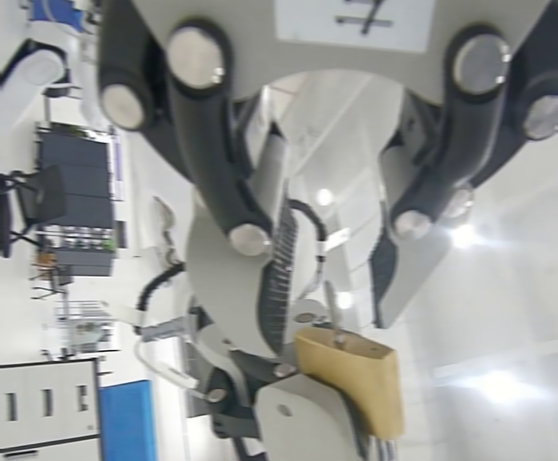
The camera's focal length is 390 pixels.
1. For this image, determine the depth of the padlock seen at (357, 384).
The camera is separated from the padlock seen at (357, 384) by 121 millimeters.
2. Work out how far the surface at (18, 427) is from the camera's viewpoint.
Along the camera's viewing axis, the surface at (18, 427) is 1601 millimeters out.
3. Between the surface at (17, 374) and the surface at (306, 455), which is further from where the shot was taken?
Looking at the surface at (306, 455) and the surface at (17, 374), the one further back is the surface at (17, 374).
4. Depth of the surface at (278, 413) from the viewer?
The depth of the surface at (278, 413) is 136 millimeters.
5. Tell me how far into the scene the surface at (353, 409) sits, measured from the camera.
The distance between the lens and the surface at (353, 409) is 122 millimeters.
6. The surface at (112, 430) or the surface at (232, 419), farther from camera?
Looking at the surface at (112, 430) and the surface at (232, 419), the one further back is the surface at (112, 430).
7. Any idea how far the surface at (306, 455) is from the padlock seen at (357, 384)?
The 3D distance between the surface at (306, 455) and the padlock seen at (357, 384) comes to 39 millimeters.
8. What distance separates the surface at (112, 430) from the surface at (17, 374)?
The estimated distance from the surface at (17, 374) to the surface at (112, 430) is 481 millimeters.
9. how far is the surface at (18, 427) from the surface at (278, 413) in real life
A straight line from the surface at (278, 413) to the surface at (18, 427) would be 1955 millimeters long.
